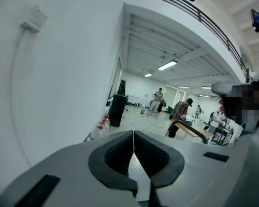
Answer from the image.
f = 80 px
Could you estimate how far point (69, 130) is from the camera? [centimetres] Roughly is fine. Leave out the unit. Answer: 64
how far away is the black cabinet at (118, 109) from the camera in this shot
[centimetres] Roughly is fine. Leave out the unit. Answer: 247
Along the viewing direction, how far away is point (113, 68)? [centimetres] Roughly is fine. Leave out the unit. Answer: 187
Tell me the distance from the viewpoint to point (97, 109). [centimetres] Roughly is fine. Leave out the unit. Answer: 151
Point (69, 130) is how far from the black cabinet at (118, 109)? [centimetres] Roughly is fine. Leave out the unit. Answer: 185
